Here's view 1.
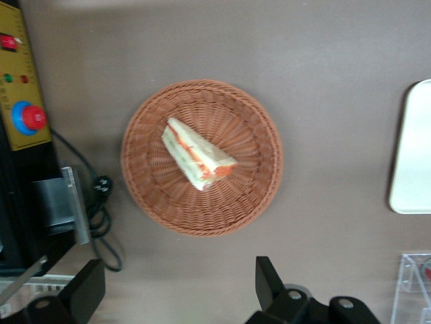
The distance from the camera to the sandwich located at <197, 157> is 45 centimetres.
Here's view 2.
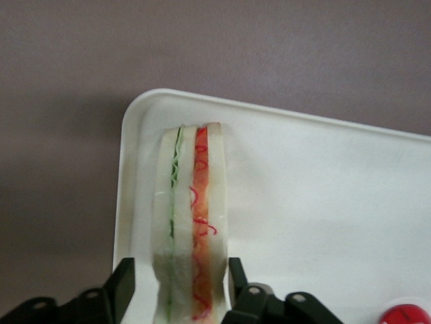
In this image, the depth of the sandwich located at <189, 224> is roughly 16 centimetres.
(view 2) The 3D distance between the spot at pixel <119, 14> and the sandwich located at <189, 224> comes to 17 centimetres.
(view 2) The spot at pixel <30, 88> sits 21 centimetres from the camera.
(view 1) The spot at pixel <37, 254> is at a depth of 44 centimetres.
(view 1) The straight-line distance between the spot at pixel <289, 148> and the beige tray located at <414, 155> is 24 centimetres.
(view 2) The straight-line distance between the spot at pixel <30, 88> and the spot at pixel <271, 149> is 20 centimetres.
